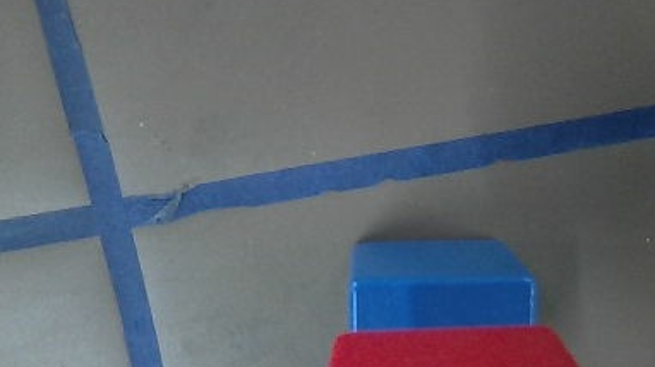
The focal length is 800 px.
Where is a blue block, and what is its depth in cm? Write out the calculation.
Position in the image: (410, 283)
Opposite edges: (350, 287), (534, 279)
Apparent size = √((534 - 350)² + (287 - 279)²) = 184 px
True size ≈ 4.8 cm
Distance = focal length × true size / apparent size = 800 × 4.8 / 184 = 20.9 cm
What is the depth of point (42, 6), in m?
0.231
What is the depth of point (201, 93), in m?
0.239
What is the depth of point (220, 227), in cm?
24.9
